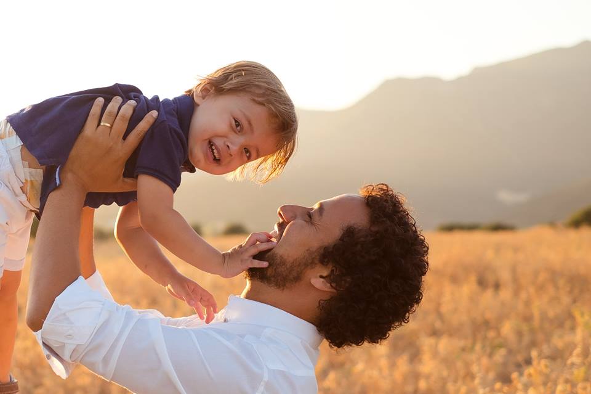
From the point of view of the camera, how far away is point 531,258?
9.93 m

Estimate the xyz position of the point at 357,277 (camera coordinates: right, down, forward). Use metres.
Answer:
(0.29, 0.38, 2.86)

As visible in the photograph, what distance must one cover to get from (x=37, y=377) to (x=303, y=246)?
13.0 ft

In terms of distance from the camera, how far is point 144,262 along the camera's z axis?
3.30 meters

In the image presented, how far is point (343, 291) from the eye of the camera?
2.87 m

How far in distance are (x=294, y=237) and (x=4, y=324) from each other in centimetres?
161

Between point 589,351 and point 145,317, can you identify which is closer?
point 145,317

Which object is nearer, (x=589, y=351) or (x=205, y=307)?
(x=205, y=307)

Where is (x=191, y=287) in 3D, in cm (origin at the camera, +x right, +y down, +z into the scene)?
(-55, 48, 323)

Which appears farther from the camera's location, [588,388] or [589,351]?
[589,351]

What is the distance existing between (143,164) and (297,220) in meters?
0.78

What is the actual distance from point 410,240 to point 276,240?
2.16ft

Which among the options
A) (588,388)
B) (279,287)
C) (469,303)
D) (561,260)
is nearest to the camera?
(279,287)

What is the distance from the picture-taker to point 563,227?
63.4 ft

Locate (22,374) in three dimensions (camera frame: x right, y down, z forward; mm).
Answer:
(-2554, 1658, 5668)

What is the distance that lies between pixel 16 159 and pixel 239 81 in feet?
3.80

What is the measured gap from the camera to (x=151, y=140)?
277cm

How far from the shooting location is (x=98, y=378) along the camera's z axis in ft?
17.9

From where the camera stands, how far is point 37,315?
86.2 inches

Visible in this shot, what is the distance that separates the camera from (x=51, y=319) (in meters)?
2.16

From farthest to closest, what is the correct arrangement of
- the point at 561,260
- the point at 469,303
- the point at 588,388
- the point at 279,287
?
the point at 561,260 > the point at 469,303 > the point at 588,388 > the point at 279,287

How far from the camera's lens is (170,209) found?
2764mm

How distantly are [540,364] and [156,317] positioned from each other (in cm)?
262
